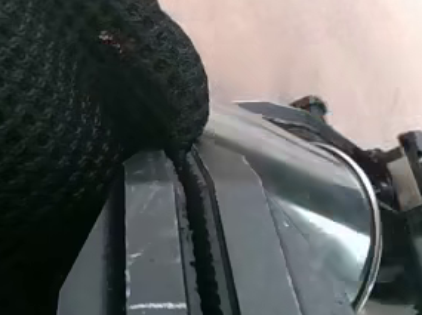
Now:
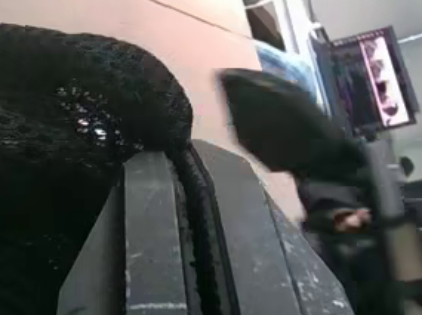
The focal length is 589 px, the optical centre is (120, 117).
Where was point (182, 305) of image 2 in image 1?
on the gripper
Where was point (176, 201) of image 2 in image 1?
on the gripper
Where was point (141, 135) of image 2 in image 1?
on the gripper
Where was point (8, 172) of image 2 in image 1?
moved
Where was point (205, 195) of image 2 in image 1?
on the gripper
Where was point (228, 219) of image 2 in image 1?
on the gripper
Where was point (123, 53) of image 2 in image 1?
on the gripper
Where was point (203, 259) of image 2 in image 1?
on the gripper
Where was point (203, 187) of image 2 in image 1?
on the gripper
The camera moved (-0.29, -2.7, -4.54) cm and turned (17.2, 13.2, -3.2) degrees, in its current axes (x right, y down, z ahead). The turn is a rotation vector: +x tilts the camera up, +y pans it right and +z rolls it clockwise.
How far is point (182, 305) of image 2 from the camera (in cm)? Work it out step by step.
Same point in image 1: it moves with the camera, so can't triangulate
Estimated depth ≈ 6.2 cm
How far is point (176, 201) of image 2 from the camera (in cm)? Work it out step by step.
Same point in image 1: it moves with the camera, so can't triangulate
Estimated depth ≈ 7.8 cm
